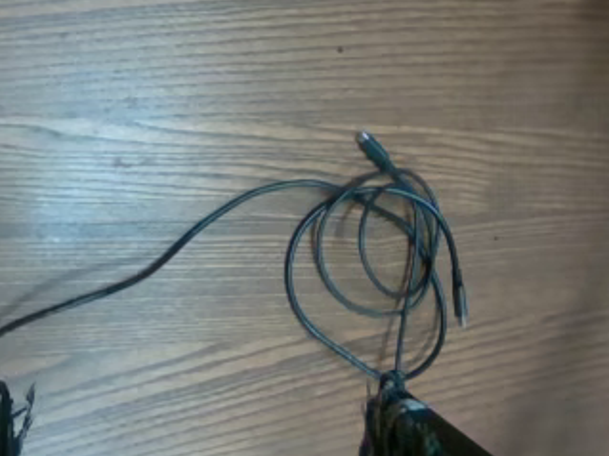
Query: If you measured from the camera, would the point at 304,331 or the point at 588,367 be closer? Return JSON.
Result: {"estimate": "point at 304,331"}
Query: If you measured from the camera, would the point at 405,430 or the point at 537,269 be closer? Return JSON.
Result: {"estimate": "point at 405,430"}
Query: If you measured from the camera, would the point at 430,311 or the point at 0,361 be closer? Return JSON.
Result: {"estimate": "point at 0,361"}
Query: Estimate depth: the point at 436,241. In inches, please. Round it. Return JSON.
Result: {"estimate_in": 21}
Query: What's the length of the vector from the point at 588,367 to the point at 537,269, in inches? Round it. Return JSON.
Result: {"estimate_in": 4}
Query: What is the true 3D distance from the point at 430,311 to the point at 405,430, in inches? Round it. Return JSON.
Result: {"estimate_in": 18}
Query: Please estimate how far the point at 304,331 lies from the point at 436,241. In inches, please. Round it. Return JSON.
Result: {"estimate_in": 5}
